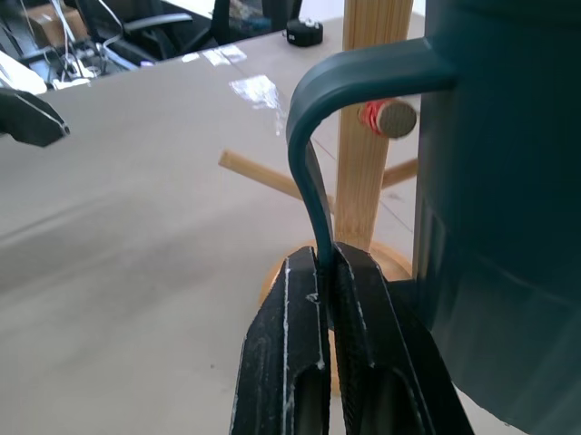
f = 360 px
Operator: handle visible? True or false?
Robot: True.
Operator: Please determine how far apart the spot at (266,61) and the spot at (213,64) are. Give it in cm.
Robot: 8.6 cm.
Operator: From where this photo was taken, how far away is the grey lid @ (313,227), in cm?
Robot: Not in view.
